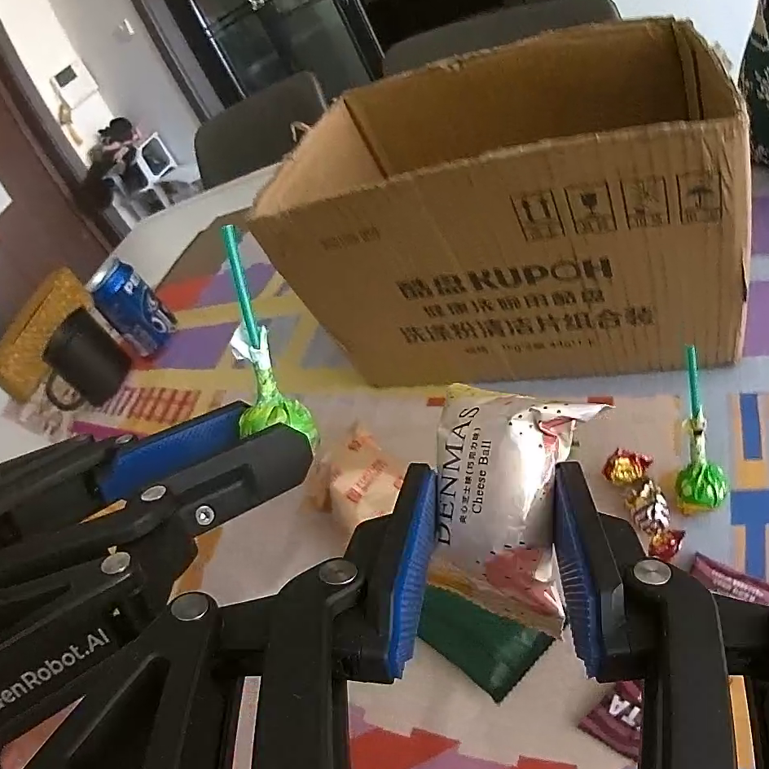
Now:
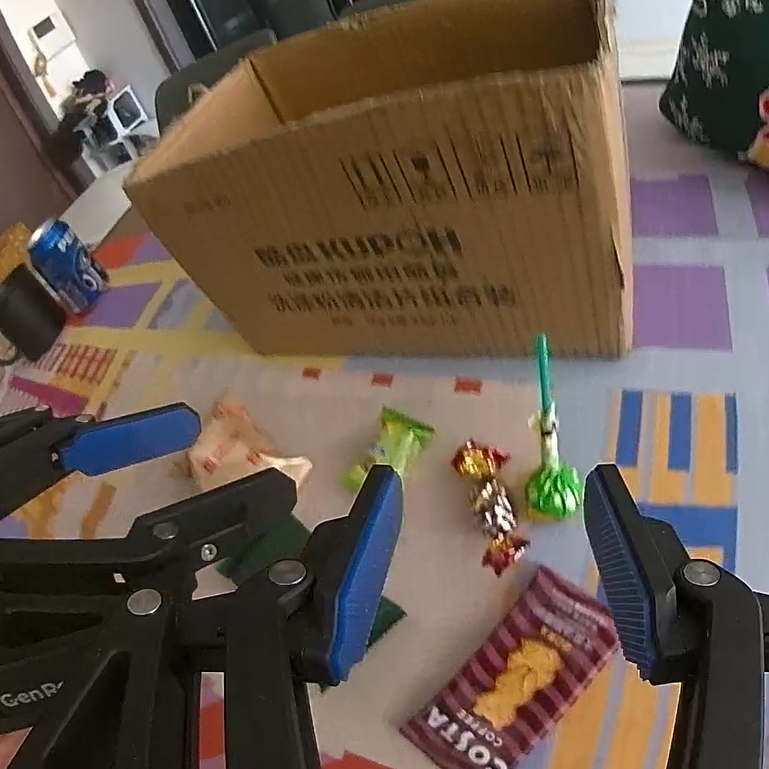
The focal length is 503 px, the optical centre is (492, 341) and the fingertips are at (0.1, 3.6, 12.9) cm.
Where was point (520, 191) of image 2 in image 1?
[673, 223]
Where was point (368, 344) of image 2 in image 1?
[499, 370]
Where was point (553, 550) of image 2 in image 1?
[704, 537]
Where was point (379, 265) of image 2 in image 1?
[528, 293]
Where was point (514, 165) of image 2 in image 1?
[671, 200]
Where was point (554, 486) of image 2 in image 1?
[705, 480]
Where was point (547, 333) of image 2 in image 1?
[692, 346]
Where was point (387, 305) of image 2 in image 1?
[528, 332]
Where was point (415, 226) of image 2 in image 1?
[572, 256]
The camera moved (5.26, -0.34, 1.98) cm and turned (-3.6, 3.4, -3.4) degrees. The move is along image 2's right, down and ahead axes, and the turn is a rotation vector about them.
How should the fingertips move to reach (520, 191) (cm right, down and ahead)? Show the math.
Same point in image 1: (673, 223)
Lens distortion: too large to triangulate
Depth by eye ≈ 16.2 cm
Right of the camera ≈ 0.9 cm
Down from the camera ≈ -5.0 cm
Offset = (right, down, depth) - fingertips = (0.9, -5.0, 16.2) - (0.1, 3.6, 12.9) = (0.8, -8.6, 3.3) cm
Would closing now pinch that exact spot? no
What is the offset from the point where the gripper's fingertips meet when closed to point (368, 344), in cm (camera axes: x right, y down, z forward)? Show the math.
Same point in image 1: (499, 370)
Lens distortion: small
With the camera's turn undone = (499, 370) rotated by (3.6, -3.4, 3.4) degrees = (468, 338)
Disparity in x = 468 - 368 = 100 px
Pixels from centre = 468 - 492 = -24 px
Depth = (focal length × move right - pixels from centre × move ahead) / disparity = (503 × 5.26 - (-24) × 1.98) / 100 = (2645.78 - (-47.52)) / 100 = 2693.3 / 100 = 26.9 cm
Right of the camera = (x - centre x) × depth / focal length = (368 - 492) × 26.9 / 503 = -6.6 cm
Down from the camera = (y - centre y) × depth / focal length = (344 - 341) × 26.9 / 503 = 0.2 cm
Offset = (right, down, depth) - fingertips = (-6.6, 0.2, 26.9) - (0.1, 3.6, 12.9) = (-6.7, -3.4, 14.0) cm
Would closing now pinch that exact spot? no
